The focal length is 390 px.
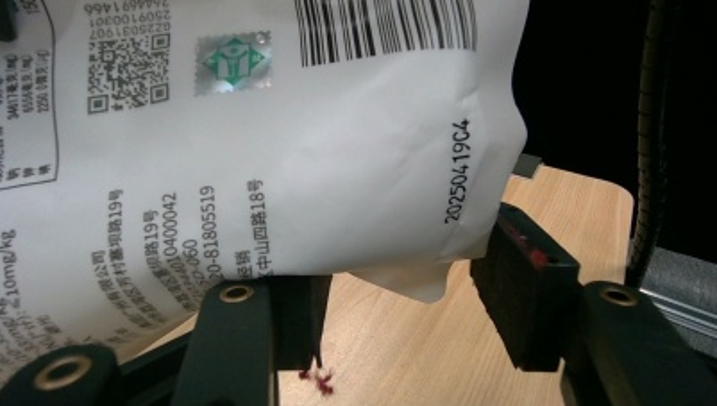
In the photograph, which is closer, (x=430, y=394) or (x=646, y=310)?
(x=646, y=310)

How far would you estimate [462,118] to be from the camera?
65mm

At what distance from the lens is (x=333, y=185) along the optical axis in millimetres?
63

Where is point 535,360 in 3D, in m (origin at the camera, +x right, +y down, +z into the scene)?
(0.034, 0.031, 0.074)

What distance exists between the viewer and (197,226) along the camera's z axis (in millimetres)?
63

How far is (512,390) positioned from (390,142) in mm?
179

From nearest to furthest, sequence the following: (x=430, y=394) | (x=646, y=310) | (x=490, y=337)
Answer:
(x=646, y=310) < (x=430, y=394) < (x=490, y=337)

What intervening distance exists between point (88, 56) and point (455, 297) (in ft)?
0.723

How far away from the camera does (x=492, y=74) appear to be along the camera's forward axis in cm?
6.8

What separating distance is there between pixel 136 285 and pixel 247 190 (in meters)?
0.025

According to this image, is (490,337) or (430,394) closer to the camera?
(430,394)

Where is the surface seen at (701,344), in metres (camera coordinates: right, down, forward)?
(0.788, 0.324, 0.866)

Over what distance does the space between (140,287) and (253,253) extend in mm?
20

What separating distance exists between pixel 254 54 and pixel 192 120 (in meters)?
0.016

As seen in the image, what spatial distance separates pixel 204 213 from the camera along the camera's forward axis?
6.3 centimetres

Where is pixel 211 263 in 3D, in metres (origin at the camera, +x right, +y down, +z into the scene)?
(-0.024, 0.010, 0.064)

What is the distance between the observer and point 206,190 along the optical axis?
0.208 ft

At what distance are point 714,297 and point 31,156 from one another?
4.427 ft

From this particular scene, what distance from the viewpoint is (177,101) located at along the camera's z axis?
0.217ft

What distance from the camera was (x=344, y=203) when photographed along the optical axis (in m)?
0.063

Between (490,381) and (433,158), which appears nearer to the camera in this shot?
(433,158)

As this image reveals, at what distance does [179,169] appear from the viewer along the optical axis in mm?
64

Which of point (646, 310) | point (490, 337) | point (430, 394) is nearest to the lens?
point (646, 310)
